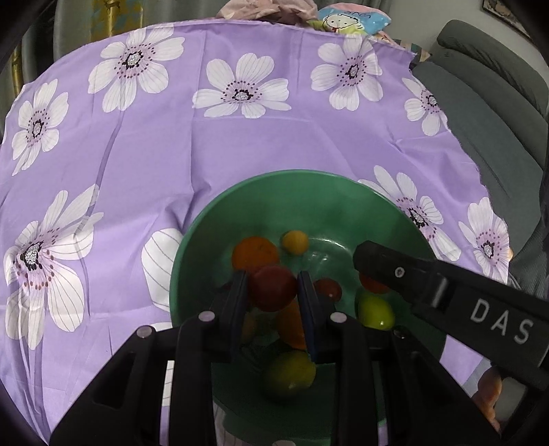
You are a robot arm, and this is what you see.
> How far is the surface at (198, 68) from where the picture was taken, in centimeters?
36.2 centimeters, roughly.
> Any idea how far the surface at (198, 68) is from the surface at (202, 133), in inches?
roughly 8.7 inches
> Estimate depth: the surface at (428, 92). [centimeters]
Around 42.9 centimeters.
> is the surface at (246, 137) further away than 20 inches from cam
no
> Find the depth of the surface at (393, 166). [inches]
It's about 15.6 inches away.
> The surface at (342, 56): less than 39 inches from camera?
yes
